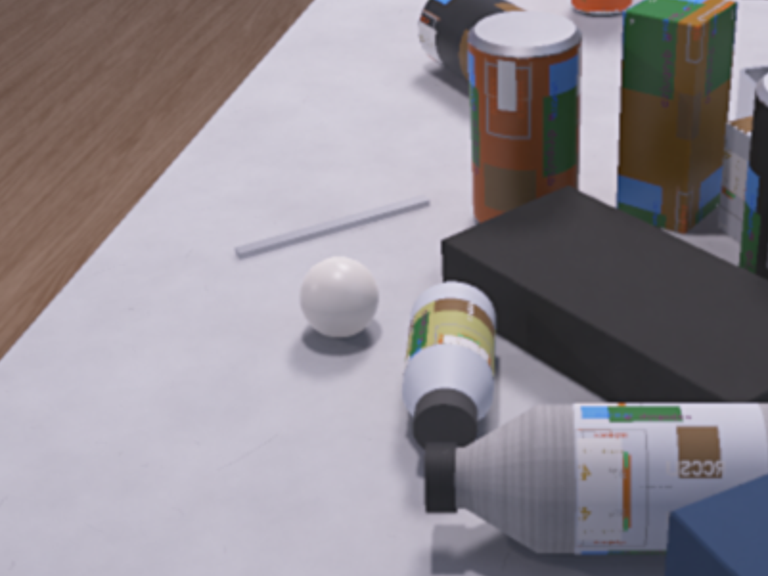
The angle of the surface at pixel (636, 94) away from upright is 0 degrees.
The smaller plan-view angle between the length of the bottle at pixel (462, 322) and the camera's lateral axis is 85 degrees.
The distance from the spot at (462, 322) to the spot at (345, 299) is 3.0in.
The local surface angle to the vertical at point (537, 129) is 0 degrees.
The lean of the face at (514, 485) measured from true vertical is 28 degrees.
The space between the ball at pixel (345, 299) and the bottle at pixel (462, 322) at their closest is 1.0in.
